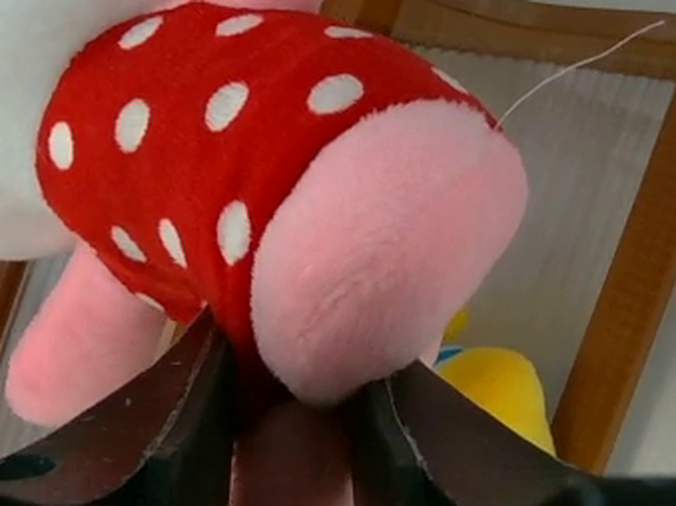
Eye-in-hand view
The separation between the fingertips and the pink toy at 204,120 measures 5 centimetres.
